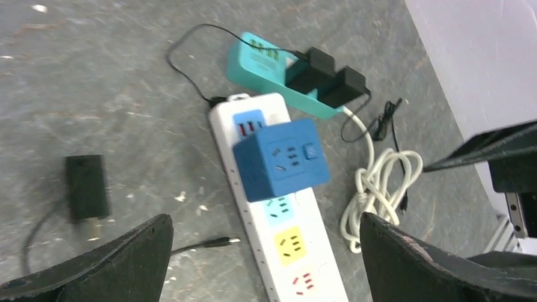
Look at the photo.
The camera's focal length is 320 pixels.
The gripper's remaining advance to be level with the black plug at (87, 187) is 6.9 cm.
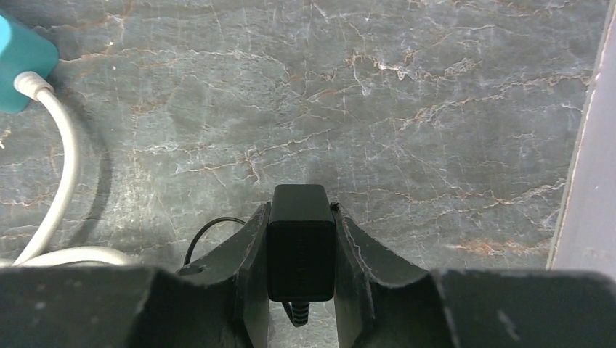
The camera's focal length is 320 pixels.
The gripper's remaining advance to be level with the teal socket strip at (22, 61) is 7.0 cm.
